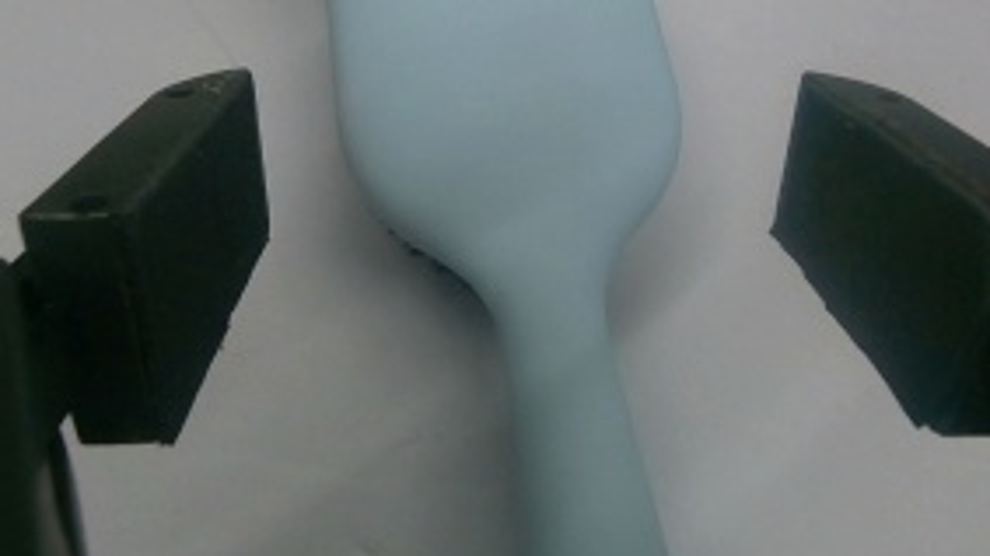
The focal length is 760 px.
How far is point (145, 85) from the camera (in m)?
0.192
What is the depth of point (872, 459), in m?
0.157
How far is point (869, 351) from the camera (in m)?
0.091
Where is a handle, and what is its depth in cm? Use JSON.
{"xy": [596, 547], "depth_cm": 12.3}
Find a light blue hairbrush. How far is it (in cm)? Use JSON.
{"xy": [508, 117], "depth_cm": 14.9}
